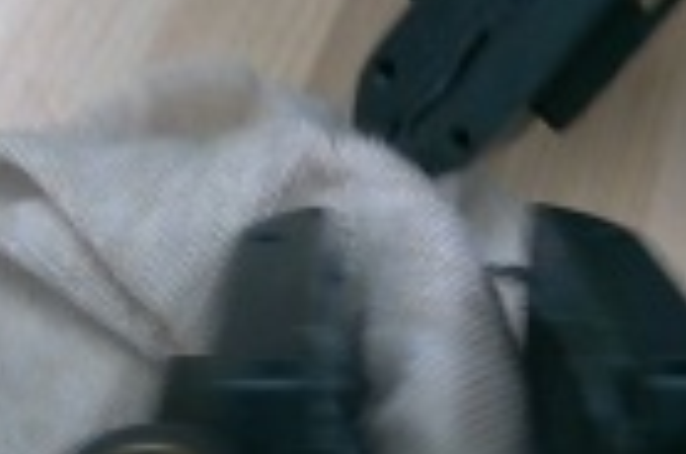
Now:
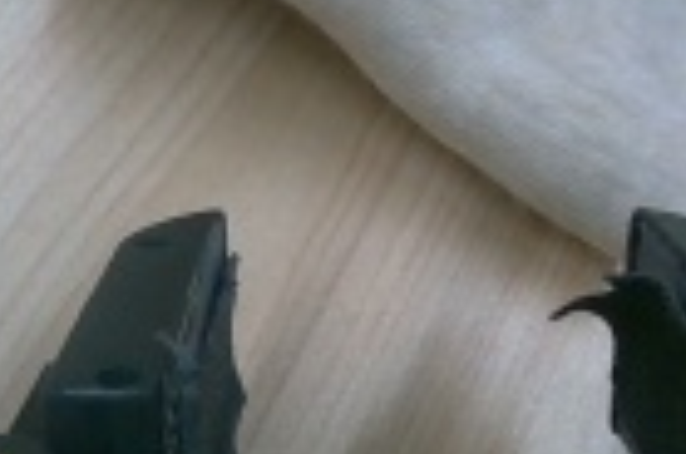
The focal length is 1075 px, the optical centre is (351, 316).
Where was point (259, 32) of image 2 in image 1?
out of view
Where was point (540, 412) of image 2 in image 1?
out of view
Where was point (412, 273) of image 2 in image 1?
out of view
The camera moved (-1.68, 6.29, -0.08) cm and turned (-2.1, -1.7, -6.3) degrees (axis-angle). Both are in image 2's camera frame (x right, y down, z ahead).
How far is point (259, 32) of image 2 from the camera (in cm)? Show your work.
In image 1: out of view, so can't triangulate
Estimated depth: about 13.2 cm
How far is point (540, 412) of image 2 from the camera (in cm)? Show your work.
In image 1: out of view, so can't triangulate
Estimated depth: about 12.5 cm
